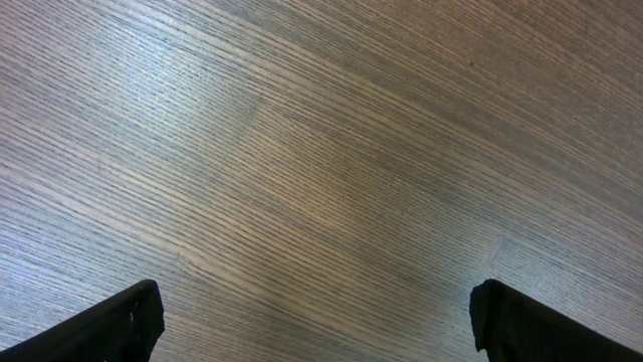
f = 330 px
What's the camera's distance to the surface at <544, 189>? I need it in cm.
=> 19.6 centimetres
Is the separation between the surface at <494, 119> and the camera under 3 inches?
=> no
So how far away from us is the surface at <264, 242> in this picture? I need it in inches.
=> 7.0 inches
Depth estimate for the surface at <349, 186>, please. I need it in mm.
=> 181 millimetres
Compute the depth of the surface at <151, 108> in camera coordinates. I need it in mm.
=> 164 millimetres
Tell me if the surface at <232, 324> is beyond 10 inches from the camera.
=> no
